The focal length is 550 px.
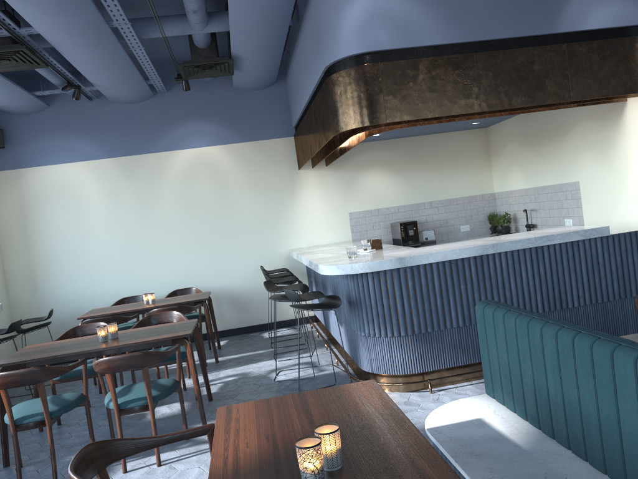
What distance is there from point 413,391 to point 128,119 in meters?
5.40

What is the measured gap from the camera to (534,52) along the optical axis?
15.6 ft

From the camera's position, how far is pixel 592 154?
234 inches

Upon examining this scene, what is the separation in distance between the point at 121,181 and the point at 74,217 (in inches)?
31.0

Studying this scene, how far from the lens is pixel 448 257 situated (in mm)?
4425

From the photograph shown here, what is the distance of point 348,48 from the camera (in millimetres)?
4596

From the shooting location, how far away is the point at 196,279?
7734 millimetres

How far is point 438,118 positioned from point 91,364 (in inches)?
148

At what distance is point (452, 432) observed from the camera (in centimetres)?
253

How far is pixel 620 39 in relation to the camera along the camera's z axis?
4861 mm

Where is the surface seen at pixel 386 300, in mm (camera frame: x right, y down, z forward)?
(545, 489, 4452)

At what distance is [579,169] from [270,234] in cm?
404

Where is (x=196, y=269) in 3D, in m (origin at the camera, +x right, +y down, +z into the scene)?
(-1.71, 0.41, 7.73)

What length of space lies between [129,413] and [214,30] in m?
3.93

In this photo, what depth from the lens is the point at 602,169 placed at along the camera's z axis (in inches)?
229

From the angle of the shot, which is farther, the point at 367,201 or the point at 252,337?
the point at 367,201

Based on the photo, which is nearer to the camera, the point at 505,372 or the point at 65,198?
the point at 505,372

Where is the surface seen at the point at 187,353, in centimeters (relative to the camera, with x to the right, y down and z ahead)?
(-101, 88, 427)

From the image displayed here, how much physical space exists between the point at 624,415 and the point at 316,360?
4247 mm

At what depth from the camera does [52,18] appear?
445 cm

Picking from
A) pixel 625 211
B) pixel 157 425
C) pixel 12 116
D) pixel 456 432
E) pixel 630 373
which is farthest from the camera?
pixel 12 116

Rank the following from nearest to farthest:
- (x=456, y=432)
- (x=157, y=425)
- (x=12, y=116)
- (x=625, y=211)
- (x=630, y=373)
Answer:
(x=630, y=373) < (x=456, y=432) < (x=157, y=425) < (x=625, y=211) < (x=12, y=116)

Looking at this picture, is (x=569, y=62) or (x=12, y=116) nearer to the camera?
(x=569, y=62)
